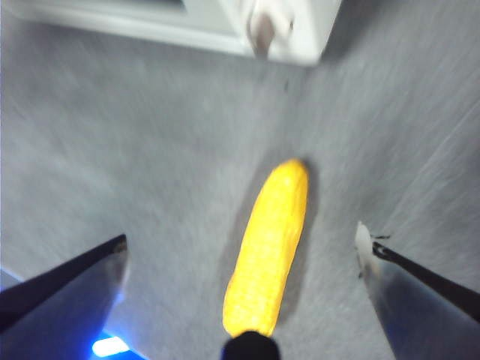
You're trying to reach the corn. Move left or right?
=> right
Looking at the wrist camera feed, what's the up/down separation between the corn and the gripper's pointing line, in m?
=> down 0.06
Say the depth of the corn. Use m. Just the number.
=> 0.24
